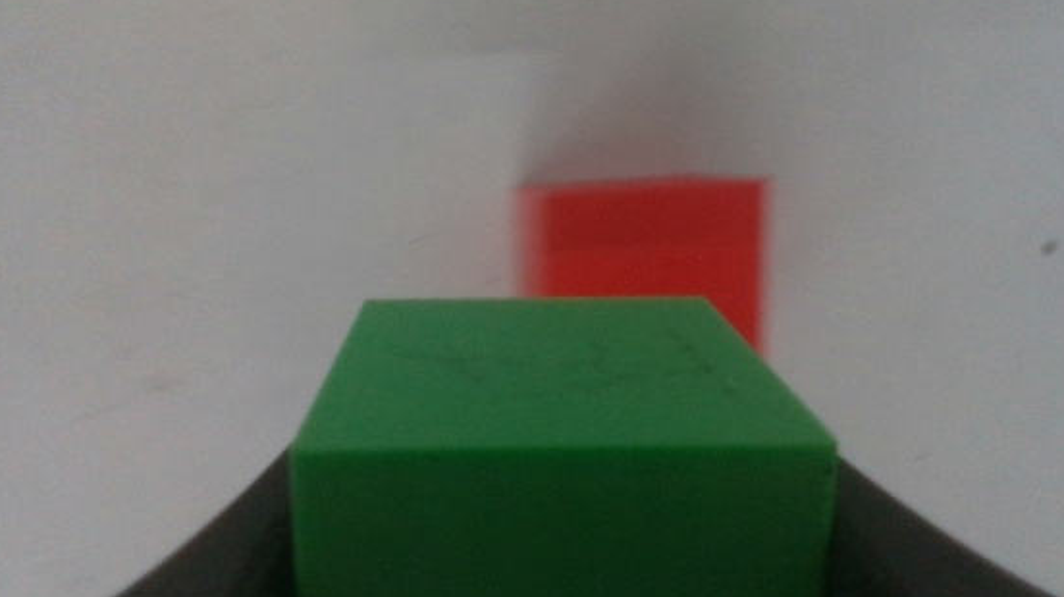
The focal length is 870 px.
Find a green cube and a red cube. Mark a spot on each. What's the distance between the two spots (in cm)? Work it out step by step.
Green cube: at (563, 441), depth ≈ 9.3 cm
Red cube: at (642, 259), depth ≈ 21.3 cm
Gap across the image ≈ 3.2 cm
Depth gap = 21.3 − 9.3 = 12.0 cm
Total distance = √(gap across the image² + depth gap²) = √(3.2² + 12.0²) = 12.4 cm
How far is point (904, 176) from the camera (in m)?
0.249
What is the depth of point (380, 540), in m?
0.091
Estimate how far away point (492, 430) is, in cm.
9.5
